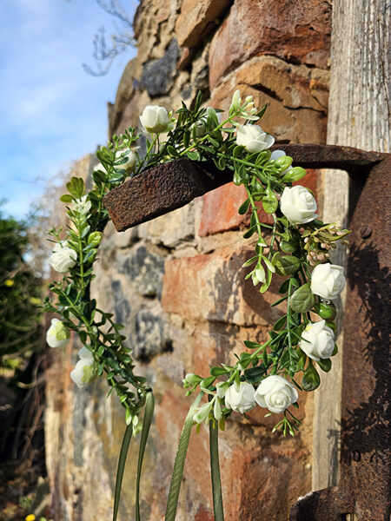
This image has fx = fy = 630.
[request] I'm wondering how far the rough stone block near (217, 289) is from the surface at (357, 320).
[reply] ~16.0 cm
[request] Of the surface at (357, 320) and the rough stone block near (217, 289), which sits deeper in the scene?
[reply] The rough stone block near (217, 289) is the more distant one.
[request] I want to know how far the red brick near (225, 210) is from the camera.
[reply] Looks like 65.5 cm.
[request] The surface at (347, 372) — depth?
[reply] It's about 55.3 cm away.
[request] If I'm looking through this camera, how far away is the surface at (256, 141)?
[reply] 48.1 cm.
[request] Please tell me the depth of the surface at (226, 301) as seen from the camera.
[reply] I'd say 63.3 cm.
